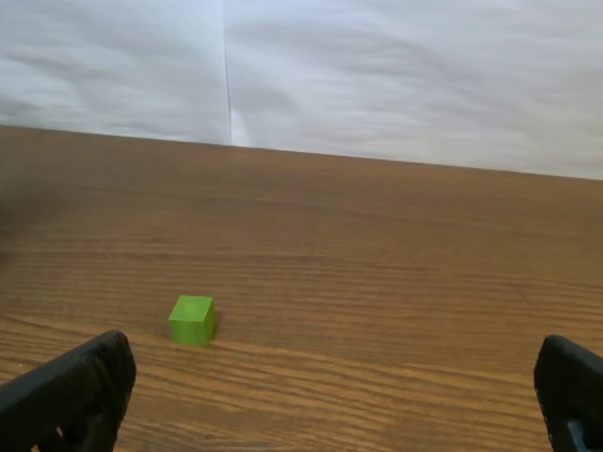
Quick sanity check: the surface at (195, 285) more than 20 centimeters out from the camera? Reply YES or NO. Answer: YES
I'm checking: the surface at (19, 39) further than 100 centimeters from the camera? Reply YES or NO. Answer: NO
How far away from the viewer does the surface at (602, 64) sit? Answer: 50.9 centimeters
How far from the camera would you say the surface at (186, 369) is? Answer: 30.0 centimeters
